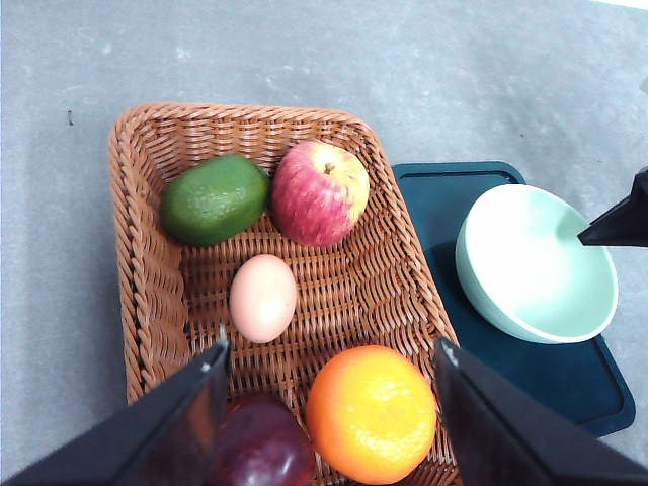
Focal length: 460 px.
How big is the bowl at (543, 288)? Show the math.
Real span ~ 13.5 cm
Opposite edges: (464, 223), (612, 315)
Span in the image = sqrt((612 - 464)**2 + (315 - 223)**2) = 174 px
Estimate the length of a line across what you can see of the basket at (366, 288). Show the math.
Real span ~ 19.9 cm
Opposite edges: (119, 272), (421, 250)
Span in the image = sqrt((421 - 119)**2 + (272 - 250)**2) = 303 px
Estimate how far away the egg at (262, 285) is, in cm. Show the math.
Real span ~ 5.9 cm
Opposite edges: (262, 254), (262, 342)
Span in the image = 342 - 254 = 88 px
Distance = focal length * real span / span in the image = 460 * 5.9 / 88 = 30.8 cm
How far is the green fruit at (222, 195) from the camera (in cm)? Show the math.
Real span ~ 8.0 cm
Opposite edges: (164, 227), (266, 173)
Span in the image = sqrt((266 - 164)**2 + (227 - 173)**2) = 115 px
Distance = focal length * real span / span in the image = 460 * 8.0 / 115 = 32.0 cm
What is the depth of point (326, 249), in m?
0.374
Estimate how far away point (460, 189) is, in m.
0.467
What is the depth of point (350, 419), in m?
0.255
